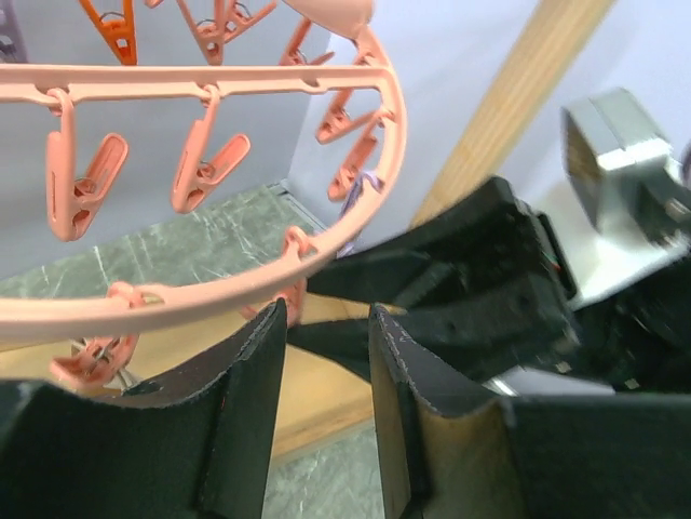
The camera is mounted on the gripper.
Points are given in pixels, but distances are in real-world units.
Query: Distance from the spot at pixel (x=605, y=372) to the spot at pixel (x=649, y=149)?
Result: 13.2 cm.
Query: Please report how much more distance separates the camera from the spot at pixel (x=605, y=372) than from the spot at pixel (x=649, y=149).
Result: 8.0 cm.
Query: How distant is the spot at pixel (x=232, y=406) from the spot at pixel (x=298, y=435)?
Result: 41.6 cm.
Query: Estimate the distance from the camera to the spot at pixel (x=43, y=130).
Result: 44.4 cm.
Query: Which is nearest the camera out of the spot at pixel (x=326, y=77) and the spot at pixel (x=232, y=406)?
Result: The spot at pixel (x=232, y=406).
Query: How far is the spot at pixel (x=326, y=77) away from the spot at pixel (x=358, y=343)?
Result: 14.5 cm.
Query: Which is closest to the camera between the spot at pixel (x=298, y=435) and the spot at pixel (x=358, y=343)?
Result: The spot at pixel (x=358, y=343).
